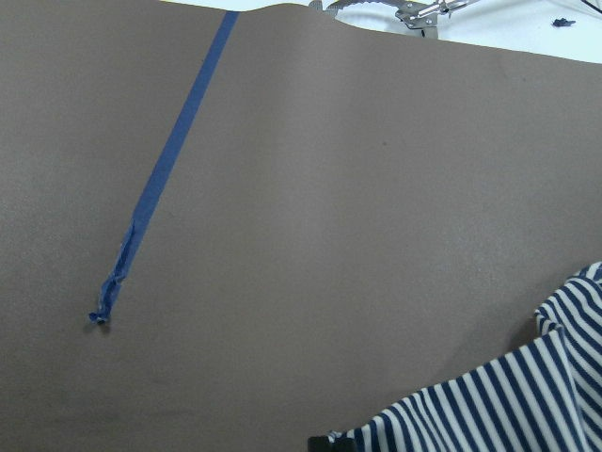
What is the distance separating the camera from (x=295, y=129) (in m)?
0.305

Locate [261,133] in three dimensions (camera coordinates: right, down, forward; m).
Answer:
(-0.027, -0.065, 0.301)

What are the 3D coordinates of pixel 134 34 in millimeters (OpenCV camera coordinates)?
(-133, -155, 349)

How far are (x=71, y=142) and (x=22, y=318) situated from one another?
0.120 metres

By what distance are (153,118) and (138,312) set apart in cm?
14.2

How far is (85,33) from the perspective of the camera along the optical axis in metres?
0.345

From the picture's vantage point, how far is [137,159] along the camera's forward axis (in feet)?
0.913

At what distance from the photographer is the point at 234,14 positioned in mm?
376

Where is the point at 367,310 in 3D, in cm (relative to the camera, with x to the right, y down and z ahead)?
(3.5, 4.4, 23.5)

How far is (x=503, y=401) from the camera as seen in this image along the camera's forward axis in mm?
198

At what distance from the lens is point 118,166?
0.274 metres

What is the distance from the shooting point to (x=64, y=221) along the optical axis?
249 millimetres

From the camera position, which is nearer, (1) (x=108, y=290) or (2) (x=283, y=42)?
(1) (x=108, y=290)

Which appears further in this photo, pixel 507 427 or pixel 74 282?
pixel 74 282

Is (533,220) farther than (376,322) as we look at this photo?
Yes

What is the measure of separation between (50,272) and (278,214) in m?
0.128

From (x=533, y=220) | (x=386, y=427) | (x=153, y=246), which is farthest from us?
(x=533, y=220)

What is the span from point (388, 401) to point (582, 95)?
305mm

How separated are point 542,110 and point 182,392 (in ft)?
1.068

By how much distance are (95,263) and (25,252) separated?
3.8 cm

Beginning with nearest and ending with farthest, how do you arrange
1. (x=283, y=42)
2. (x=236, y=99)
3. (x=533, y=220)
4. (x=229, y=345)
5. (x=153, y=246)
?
(x=229, y=345)
(x=153, y=246)
(x=533, y=220)
(x=236, y=99)
(x=283, y=42)

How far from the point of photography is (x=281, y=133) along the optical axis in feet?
0.992

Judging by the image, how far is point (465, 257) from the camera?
25.9 centimetres
